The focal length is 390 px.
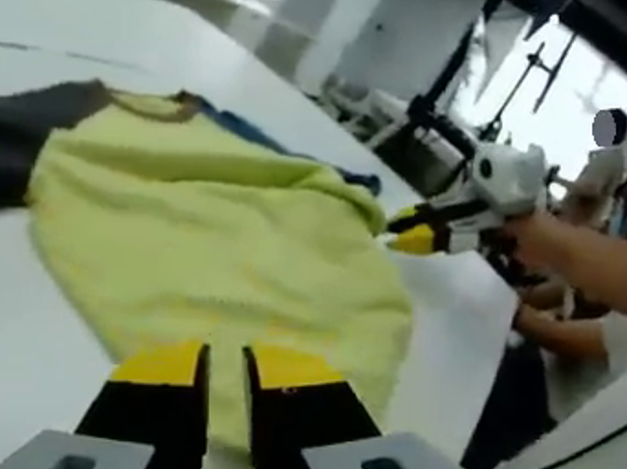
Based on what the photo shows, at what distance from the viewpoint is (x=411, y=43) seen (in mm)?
4306

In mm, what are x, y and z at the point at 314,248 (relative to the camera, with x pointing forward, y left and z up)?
(342, -1, -12)

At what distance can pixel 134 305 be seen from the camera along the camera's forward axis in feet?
0.623

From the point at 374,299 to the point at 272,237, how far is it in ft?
0.325

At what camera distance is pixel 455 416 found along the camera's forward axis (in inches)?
11.28

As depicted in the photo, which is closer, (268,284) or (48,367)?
(48,367)

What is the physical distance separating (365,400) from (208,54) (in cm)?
67.6

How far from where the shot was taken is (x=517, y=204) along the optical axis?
0.382m

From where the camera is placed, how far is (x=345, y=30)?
3952 mm

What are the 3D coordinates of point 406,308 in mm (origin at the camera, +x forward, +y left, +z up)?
(315, -78, -62)

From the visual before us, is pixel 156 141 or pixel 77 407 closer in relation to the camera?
pixel 77 407

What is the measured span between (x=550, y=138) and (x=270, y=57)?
3322mm

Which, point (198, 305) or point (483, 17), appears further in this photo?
point (483, 17)

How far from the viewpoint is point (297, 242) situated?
33.5cm

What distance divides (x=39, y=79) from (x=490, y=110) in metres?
4.655

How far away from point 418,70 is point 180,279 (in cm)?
477.2

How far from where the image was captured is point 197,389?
85 millimetres

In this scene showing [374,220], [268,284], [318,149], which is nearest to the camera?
[268,284]

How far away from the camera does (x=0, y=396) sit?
113 mm

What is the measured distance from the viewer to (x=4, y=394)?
0.115m

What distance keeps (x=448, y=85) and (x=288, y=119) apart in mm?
483

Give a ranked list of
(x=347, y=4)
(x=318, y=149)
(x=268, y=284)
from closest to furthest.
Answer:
(x=268, y=284)
(x=318, y=149)
(x=347, y=4)

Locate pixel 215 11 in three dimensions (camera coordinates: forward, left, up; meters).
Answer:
(2.667, 0.721, 1.768)
